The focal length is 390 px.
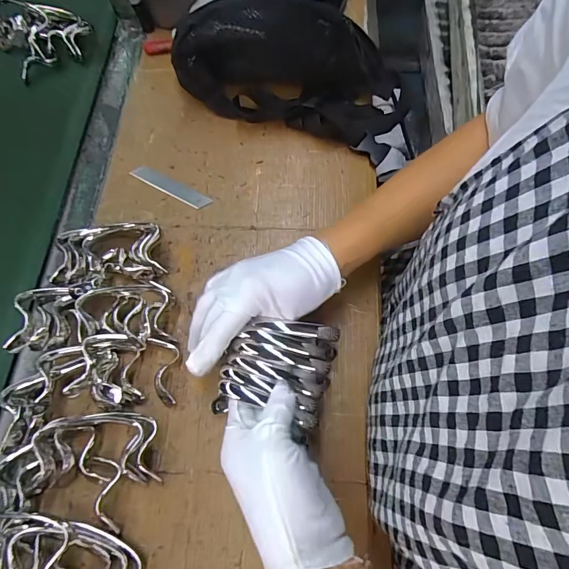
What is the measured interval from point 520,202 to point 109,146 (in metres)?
0.458

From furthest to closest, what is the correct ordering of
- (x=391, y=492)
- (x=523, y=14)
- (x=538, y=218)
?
(x=523, y=14)
(x=391, y=492)
(x=538, y=218)

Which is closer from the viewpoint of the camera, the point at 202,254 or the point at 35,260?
the point at 202,254

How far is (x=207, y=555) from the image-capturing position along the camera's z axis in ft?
1.034

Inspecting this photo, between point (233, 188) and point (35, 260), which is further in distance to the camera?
point (35, 260)

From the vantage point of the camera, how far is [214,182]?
0.456 meters

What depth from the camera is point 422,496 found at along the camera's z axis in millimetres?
198

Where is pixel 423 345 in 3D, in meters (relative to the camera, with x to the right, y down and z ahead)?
(0.081, 0.036, 0.230)

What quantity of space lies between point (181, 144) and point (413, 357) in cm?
37.7

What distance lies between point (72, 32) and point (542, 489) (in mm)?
677

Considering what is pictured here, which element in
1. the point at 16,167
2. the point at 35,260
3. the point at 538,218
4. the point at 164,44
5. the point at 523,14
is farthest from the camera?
the point at 35,260

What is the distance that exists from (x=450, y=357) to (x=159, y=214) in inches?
13.65

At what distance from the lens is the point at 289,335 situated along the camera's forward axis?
32.8cm

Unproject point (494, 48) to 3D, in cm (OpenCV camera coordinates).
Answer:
(36.0, -40.5, 67.2)

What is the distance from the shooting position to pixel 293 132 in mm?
477

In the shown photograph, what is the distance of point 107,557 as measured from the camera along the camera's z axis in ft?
1.004

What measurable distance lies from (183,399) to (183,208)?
20.7 centimetres

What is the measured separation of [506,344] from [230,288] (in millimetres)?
202

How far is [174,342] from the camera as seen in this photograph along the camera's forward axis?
0.372 metres

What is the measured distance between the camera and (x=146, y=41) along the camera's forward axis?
53.9 centimetres

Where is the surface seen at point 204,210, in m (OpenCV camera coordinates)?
(-0.090, -0.083, 0.439)

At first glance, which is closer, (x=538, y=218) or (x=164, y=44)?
(x=538, y=218)

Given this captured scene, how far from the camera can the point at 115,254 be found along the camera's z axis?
40.8cm
